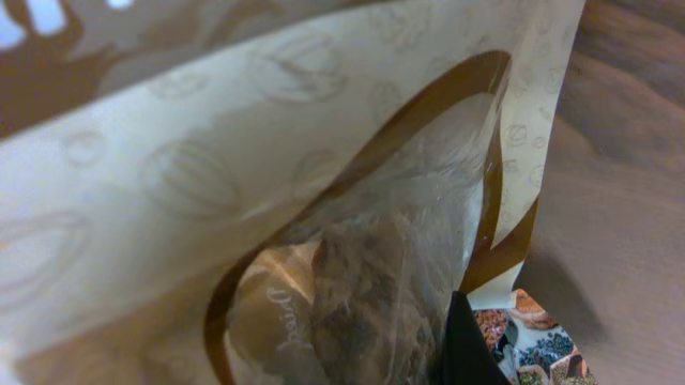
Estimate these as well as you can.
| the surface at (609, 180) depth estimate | 94 mm |
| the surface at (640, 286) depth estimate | 107 mm |
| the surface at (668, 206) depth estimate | 96 mm |
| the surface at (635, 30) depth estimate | 79 mm |
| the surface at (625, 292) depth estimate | 108 mm |
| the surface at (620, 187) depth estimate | 95 mm |
